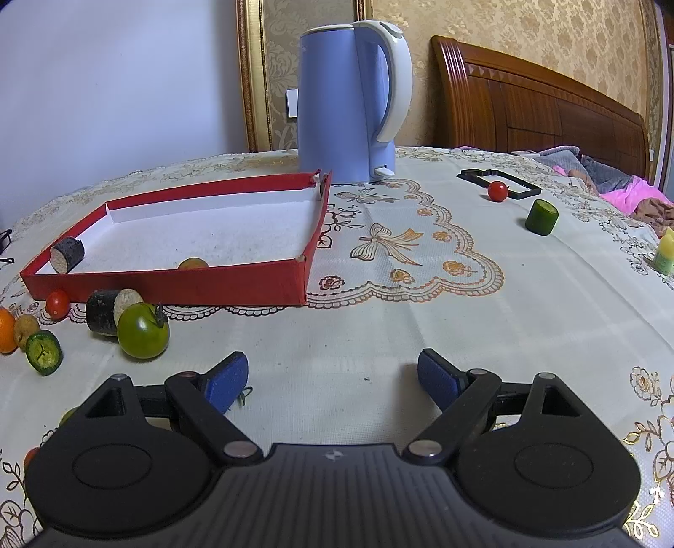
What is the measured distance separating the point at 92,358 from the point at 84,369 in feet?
0.038

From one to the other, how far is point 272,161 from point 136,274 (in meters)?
0.439

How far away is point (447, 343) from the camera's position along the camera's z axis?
0.567 feet

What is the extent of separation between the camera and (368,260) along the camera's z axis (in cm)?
25.3

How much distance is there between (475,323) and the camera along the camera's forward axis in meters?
0.185

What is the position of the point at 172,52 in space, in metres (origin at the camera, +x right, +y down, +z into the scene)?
(-0.519, -0.735, 0.719)

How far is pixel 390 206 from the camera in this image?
34.5 centimetres

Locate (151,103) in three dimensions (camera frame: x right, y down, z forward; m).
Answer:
(-0.598, -0.581, 0.789)

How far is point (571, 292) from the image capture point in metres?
0.201

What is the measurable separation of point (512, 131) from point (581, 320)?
1.092 metres

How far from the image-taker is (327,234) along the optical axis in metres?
0.294

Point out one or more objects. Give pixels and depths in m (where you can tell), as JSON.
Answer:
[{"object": "red cherry tomato", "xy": [57, 304]}, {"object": "blue kettle", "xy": [350, 106], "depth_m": 0.368}, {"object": "headboard", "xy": [539, 106], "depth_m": 0.935}, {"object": "green tomato", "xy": [143, 331], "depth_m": 0.159}, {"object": "red tray", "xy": [177, 287], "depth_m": 0.198}, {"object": "green slice", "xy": [43, 352]}]

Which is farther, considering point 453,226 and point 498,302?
point 453,226

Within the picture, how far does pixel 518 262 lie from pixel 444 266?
0.073 metres

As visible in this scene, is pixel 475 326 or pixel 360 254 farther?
pixel 360 254

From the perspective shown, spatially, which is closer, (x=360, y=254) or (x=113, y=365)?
(x=113, y=365)

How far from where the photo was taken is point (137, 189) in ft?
1.664

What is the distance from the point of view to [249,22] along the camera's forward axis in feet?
2.160
